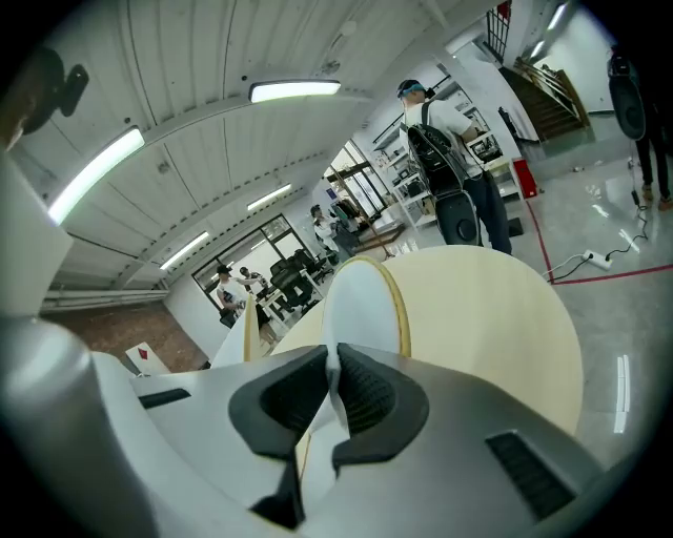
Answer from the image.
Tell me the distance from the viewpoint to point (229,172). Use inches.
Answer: 89.2 in.
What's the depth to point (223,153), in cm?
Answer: 178.7 cm.
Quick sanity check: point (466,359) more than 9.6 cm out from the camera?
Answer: Yes.
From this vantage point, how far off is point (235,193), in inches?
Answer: 111.6 in.
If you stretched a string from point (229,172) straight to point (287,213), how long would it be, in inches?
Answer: 116.7 in.
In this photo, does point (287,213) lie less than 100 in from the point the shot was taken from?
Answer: No.
